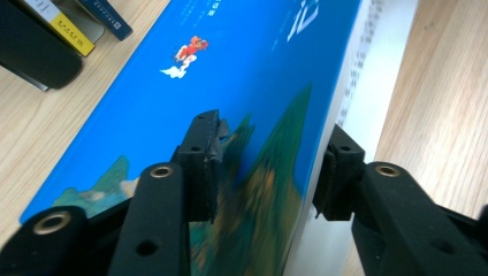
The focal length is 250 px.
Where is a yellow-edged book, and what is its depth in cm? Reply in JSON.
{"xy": [47, 12], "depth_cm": 19.4}
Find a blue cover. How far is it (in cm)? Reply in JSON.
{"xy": [241, 67], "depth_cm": 14.6}
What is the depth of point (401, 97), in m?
0.153
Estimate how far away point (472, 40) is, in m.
0.158
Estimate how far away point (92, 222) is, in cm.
6.1
